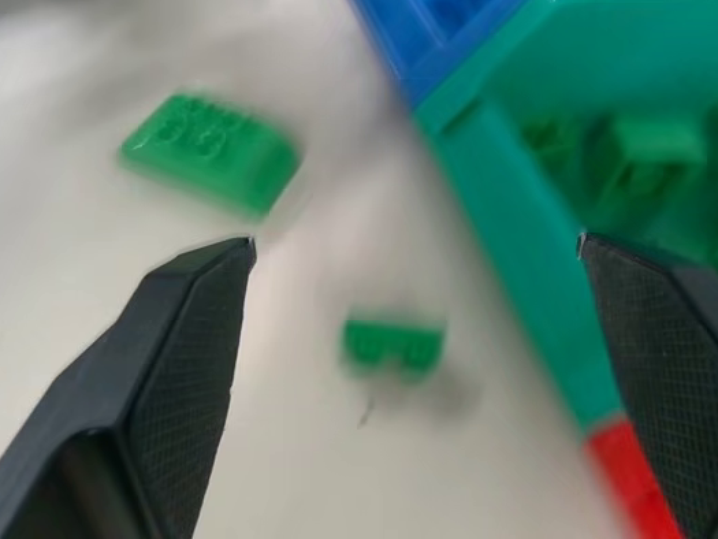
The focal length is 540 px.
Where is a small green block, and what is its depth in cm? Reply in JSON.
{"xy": [375, 341], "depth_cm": 17.2}
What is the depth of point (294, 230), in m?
0.216
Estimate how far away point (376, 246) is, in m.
0.213
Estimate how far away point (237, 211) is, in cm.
21.5
